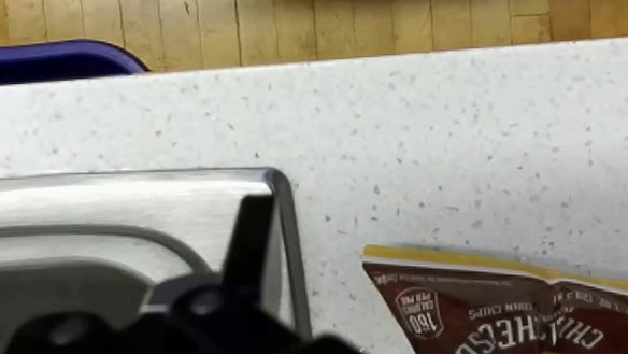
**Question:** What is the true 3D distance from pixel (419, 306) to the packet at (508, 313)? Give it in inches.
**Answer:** 1.3 in

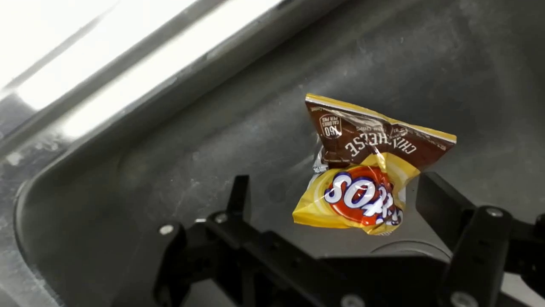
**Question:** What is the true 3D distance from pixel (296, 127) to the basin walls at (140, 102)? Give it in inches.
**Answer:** 6.0 in

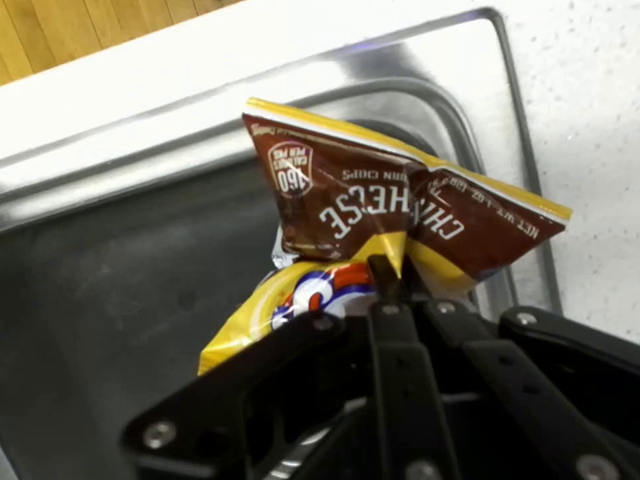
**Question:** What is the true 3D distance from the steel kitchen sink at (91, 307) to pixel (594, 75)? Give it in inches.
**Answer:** 17.4 in

